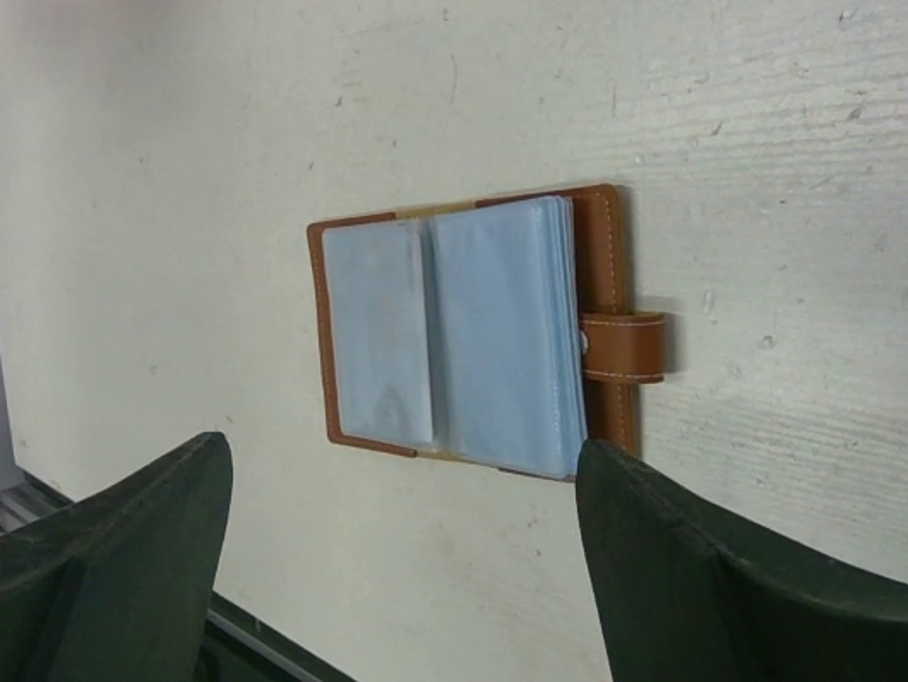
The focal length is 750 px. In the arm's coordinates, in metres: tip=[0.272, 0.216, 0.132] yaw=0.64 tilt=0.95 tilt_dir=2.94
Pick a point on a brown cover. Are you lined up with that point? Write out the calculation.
Brown cover: pixel (626, 335)
Spot straight below the gripper: (661, 356)
Error right in the image ≈ -0.010 m
Error up in the image ≈ 0.006 m
Image right, in the arm's axes = (cos(yaw), sin(yaw)) = (cos(0.64), sin(0.64)) = (0.802, 0.597)
Image up, in the arm's axes = (-sin(yaw), cos(yaw)) = (-0.597, 0.802)
Move = error right × image right + error up × image up = -0.010 × (0.802, 0.597) + 0.006 × (-0.597, 0.802) = (-0.012, -0.001) m
Goal = tip + move = (0.272, 0.216) + (-0.012, -0.001) = (0.260, 0.215) m
Distance to move = √((-0.012)² + (-0.001)²) = 0.012 m
Lined up (within 0.02 m)? 0.012 < 0.02, so yes
